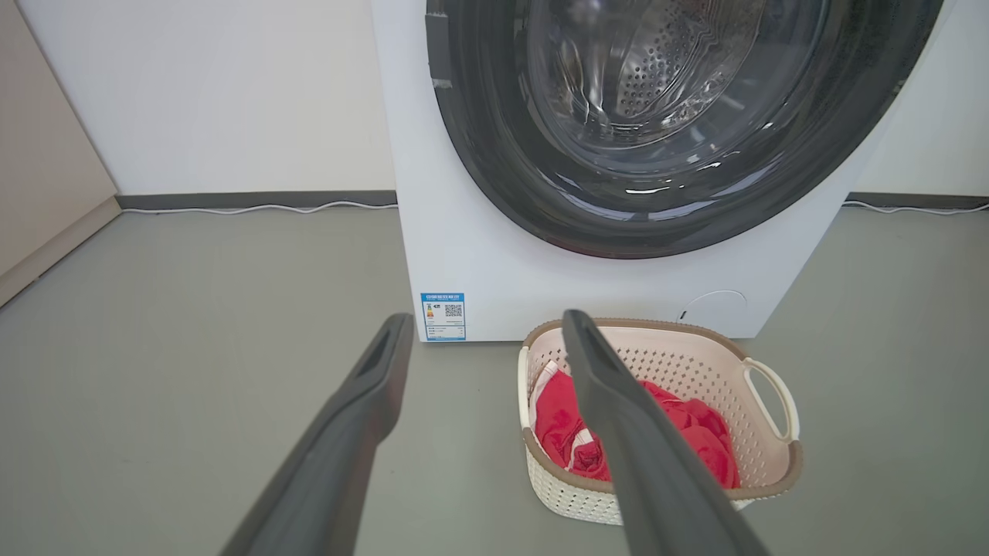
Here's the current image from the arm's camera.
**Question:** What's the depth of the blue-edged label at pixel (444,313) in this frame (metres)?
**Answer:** About 0.581 m.

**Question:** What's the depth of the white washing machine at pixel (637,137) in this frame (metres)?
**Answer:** About 0.448 m.

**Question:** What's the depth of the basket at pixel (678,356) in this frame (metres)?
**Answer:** About 0.528 m.

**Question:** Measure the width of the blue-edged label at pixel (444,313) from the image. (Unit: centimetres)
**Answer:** About 6.2 cm.

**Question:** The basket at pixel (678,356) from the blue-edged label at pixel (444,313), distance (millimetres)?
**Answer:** About 340 mm.

